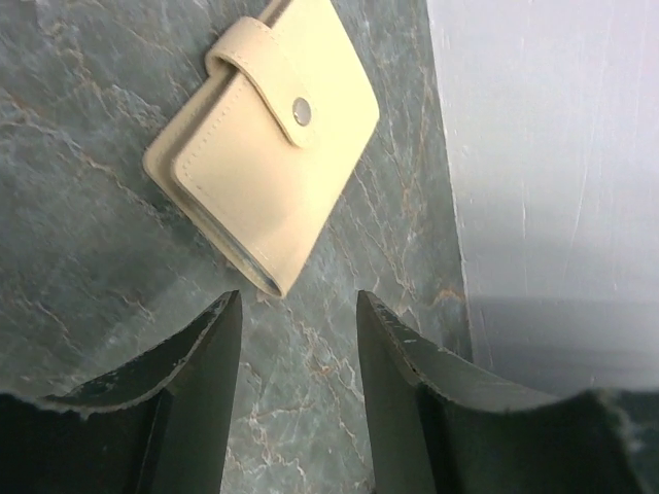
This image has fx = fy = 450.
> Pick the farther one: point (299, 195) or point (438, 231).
Looks like point (438, 231).
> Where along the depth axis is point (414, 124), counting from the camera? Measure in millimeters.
It's 287 mm away.
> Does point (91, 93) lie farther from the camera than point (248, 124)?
No
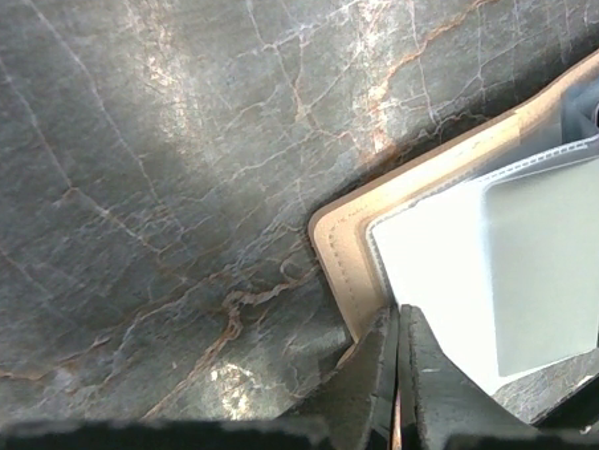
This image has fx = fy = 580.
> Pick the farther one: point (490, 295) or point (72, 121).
Looks like point (490, 295).
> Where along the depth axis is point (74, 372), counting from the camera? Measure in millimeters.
It's 114 mm away.
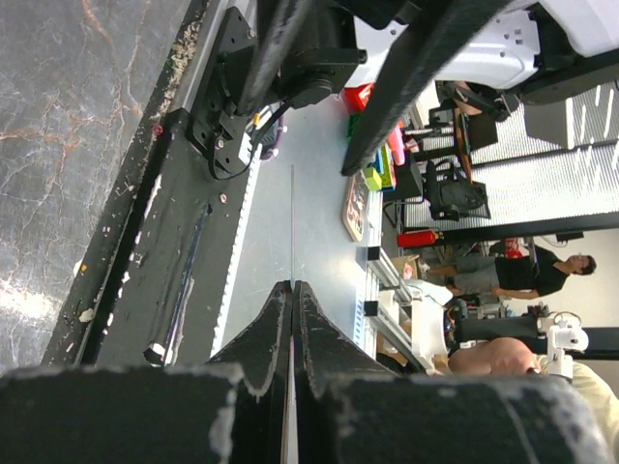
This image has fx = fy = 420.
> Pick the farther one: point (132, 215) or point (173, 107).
Looks like point (173, 107).
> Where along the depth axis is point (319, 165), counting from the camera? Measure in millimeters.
It's 666 mm away.
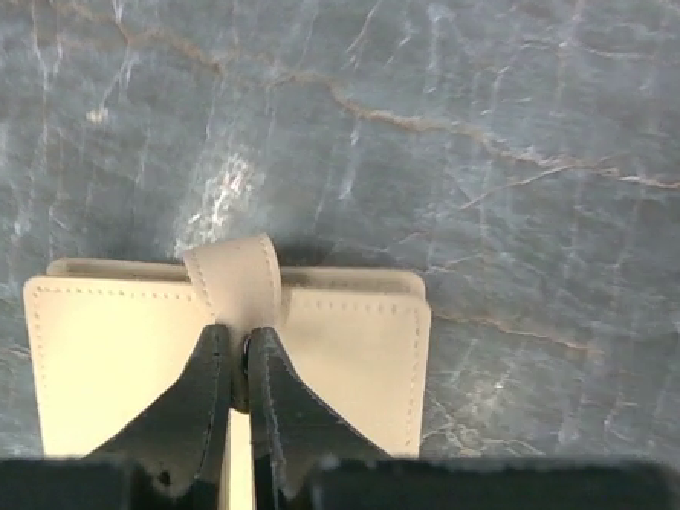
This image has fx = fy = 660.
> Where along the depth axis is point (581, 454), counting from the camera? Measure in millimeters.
It's 191 mm away.
